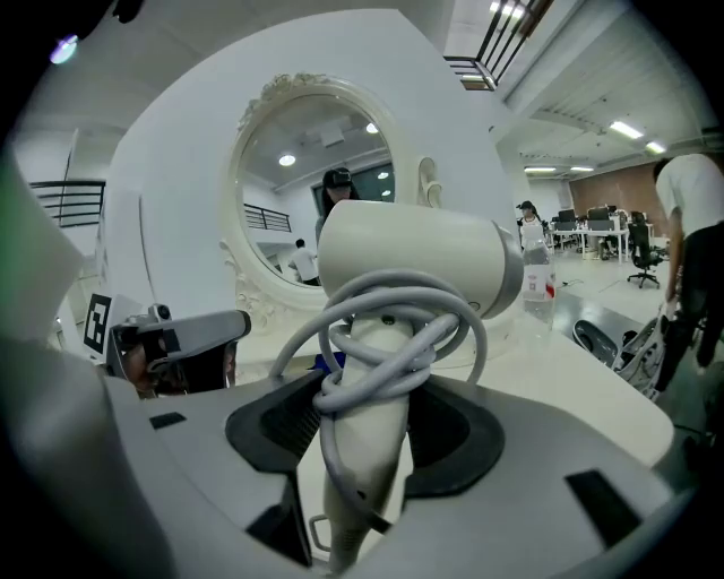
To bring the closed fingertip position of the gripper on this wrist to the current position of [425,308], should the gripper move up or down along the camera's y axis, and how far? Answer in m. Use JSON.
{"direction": "up", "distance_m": 0.042}

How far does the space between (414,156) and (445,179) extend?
8.1 cm

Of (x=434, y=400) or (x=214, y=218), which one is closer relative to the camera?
(x=434, y=400)

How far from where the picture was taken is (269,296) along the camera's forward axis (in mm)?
437

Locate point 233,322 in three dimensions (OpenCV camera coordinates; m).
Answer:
(-0.120, 0.032, 0.132)

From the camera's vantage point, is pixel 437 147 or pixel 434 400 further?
pixel 437 147

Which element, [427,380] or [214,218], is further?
[214,218]

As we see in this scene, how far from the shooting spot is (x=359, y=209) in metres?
0.093

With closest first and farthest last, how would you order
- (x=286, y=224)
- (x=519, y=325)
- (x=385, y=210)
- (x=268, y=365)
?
(x=385, y=210) → (x=519, y=325) → (x=268, y=365) → (x=286, y=224)

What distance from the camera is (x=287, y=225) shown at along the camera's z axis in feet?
14.400

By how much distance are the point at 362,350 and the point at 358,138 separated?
5.617 metres

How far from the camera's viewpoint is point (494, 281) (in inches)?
3.37

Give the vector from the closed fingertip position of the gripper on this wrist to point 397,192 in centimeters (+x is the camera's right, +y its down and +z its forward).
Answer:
(8.0, -26.4, 24.0)

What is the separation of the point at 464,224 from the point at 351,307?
0.262ft

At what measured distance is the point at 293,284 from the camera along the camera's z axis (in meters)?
0.444

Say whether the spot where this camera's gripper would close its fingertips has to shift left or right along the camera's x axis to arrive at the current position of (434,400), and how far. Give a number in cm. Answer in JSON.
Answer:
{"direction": "right", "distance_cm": 4.1}

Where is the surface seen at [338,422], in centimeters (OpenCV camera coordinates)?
(-1.5, 7.7, 8.2)

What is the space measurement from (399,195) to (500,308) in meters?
0.328

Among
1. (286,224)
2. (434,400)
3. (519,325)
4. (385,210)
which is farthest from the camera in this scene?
(286,224)

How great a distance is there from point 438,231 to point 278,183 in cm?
541.4

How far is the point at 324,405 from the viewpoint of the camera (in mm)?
79

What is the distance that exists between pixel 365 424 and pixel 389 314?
0.203 feet

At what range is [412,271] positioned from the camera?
0.283ft

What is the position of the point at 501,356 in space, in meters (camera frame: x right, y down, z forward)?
(0.256, 0.129, 0.256)

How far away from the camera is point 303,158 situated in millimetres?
3947

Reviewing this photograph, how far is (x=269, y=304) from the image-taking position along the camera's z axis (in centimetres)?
44.7

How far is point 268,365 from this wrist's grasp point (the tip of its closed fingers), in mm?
369
